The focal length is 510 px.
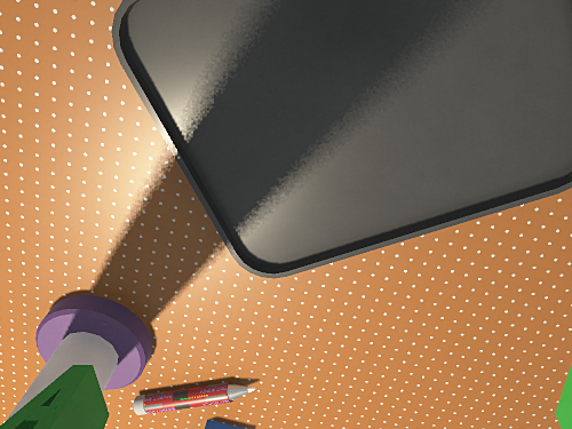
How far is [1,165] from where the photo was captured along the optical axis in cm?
36.7

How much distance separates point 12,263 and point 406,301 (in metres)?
0.309

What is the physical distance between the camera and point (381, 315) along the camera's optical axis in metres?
0.394

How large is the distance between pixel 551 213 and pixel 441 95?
11.7 cm

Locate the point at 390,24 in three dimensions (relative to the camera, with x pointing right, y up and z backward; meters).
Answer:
(0.059, 0.107, -0.290)

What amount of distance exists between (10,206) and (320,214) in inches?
8.89

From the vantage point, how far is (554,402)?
42.0 centimetres

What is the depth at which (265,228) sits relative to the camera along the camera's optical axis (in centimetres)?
36.4

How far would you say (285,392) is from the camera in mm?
448

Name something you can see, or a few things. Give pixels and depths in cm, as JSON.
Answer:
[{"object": "tray", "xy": [363, 96], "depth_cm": 31.1}, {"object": "marker", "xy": [189, 398], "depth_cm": 44.2}]

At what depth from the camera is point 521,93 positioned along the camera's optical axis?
0.299 meters

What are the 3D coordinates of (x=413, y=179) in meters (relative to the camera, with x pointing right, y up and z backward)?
(0.084, 0.023, -0.333)

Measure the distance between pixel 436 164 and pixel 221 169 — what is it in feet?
0.466

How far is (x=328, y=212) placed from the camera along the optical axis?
1.155 ft

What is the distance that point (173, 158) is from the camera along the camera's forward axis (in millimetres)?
349
